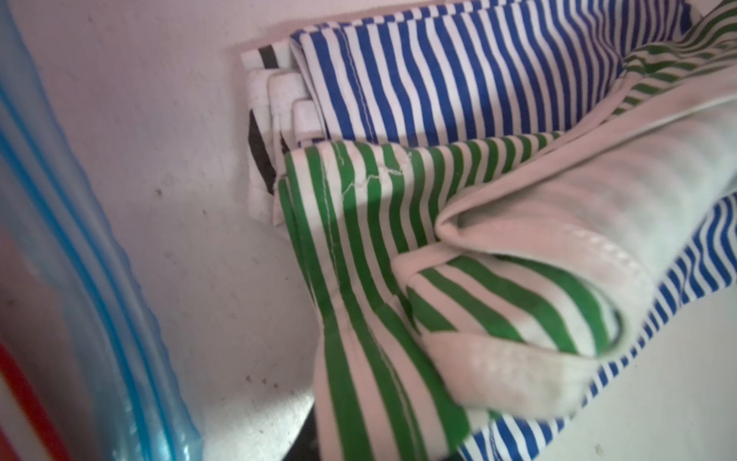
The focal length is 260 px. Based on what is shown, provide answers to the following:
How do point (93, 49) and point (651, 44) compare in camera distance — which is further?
point (651, 44)

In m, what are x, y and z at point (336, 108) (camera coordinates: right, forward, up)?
(-0.012, 0.095, 0.041)

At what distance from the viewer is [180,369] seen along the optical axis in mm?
97

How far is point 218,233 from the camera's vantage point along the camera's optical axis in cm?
10.2

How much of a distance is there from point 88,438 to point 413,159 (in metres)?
0.145

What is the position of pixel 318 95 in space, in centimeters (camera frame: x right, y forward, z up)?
(-1.8, 9.3, 4.4)

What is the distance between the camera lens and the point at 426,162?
0.094 metres

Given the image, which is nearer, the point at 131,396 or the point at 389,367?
the point at 389,367

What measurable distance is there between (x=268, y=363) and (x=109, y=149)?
9.6 centimetres

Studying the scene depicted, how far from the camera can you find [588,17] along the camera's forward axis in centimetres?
12.9

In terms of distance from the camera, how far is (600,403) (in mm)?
162

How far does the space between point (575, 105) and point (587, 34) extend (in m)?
0.036

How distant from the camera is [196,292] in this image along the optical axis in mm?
99

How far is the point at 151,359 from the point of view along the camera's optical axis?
3.71 inches

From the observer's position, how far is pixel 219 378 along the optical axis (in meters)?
0.101

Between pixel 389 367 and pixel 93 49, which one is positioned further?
pixel 93 49

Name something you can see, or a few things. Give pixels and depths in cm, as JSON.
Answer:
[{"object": "zip strip", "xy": [100, 279], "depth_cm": 9.1}]

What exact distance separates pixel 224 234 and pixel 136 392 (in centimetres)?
6.0
